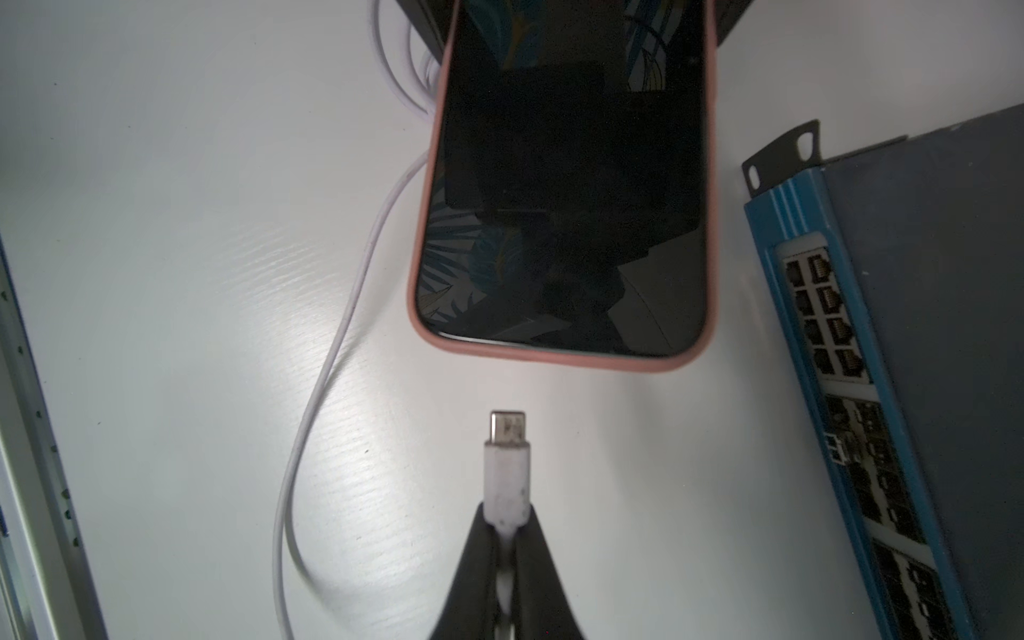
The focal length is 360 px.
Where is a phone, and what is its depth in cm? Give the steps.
Pixel: (563, 256)
Endpoints: (425, 182), (714, 186)
Size in pixels = √((714 - 425)² + (186 - 182)²) = 289 px
Actual size ≈ 6.9 cm
Depth = focal length × actual size / size in pixels = 360 × 6.9 / 289 = 8.6 cm
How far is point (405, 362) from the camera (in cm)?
19.2
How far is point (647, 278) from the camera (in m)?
0.080
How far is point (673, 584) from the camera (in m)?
0.184
